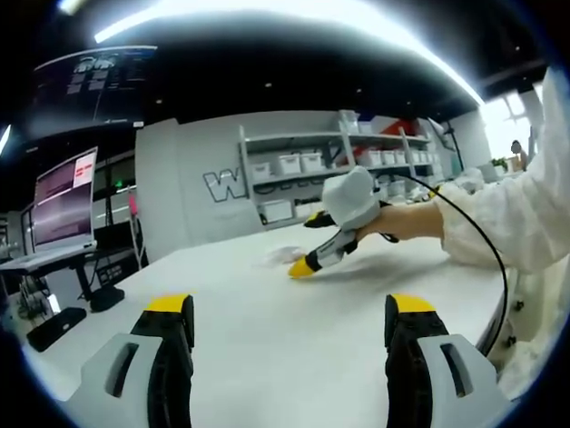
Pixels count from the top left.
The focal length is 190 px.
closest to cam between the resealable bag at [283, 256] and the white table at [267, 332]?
Pretty sure it's the white table.
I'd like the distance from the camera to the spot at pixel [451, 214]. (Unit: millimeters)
194 mm, roughly.
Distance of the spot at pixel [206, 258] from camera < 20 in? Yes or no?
no
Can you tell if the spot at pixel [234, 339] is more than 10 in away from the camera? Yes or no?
no
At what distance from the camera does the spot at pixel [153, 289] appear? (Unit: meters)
Approximately 0.351 m.
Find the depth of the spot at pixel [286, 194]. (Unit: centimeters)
Roughly 309.9 cm from the viewpoint.
